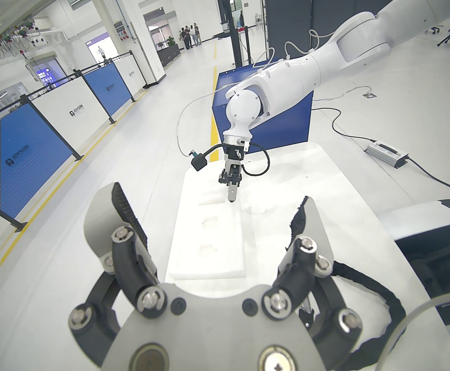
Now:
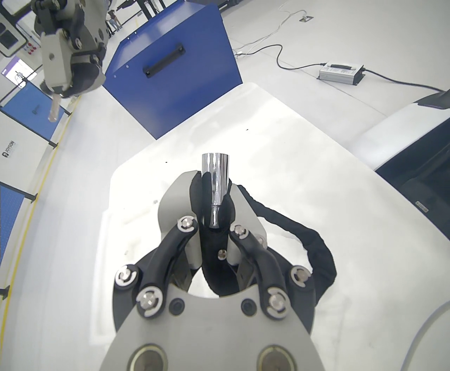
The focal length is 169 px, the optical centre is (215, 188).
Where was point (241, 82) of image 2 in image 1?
[307, 140]
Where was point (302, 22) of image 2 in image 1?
[365, 97]
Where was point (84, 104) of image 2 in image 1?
[149, 98]
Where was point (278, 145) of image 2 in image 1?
[329, 196]
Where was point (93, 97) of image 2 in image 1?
[159, 94]
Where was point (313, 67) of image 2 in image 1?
[363, 140]
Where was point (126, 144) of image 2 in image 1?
[178, 145]
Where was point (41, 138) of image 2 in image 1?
[104, 112]
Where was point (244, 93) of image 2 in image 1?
[309, 151]
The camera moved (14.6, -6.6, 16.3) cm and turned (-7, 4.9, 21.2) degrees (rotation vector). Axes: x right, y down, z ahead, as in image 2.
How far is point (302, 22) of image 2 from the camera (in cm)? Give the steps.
Match in image 1: (365, 97)
Lens distortion: too large to triangulate
Depth by eye ~ 178.0 cm
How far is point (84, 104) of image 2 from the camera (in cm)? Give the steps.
Match in image 1: (149, 98)
Lens distortion: too large to triangulate
Depth by eye ~ 405.3 cm
